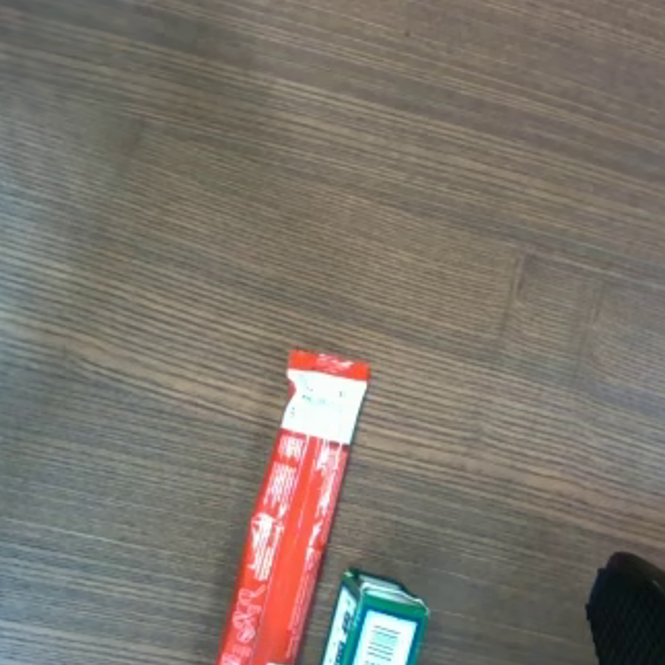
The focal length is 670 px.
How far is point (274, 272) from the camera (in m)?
0.263
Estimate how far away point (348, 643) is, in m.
0.224
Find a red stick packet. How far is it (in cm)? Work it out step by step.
Position in the image: (330, 381)
Opposite edges: (249, 535), (321, 553)
Span in pixels = √((321 - 249)² + (553 - 535)²) = 74 px
Real span ≈ 2.7 cm
Depth = focal length × real span / span in pixels = 670 × 2.7 / 74 = 24.4 cm
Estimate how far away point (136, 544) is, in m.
0.248
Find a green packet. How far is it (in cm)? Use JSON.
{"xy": [379, 614], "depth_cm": 22.4}
